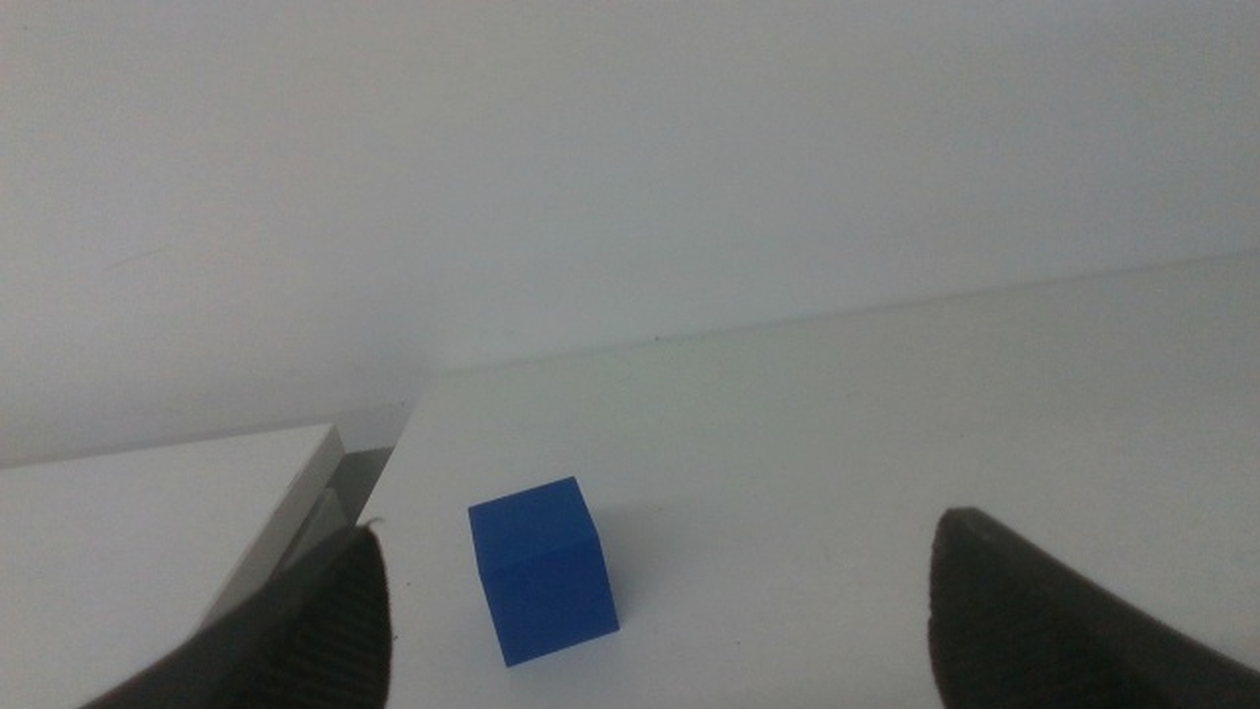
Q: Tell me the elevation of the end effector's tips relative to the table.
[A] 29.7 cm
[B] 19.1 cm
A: B
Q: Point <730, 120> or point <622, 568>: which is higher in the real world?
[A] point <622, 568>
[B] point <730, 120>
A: B
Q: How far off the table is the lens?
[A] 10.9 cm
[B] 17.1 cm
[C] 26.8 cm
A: C
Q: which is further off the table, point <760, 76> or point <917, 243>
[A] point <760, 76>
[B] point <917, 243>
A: A
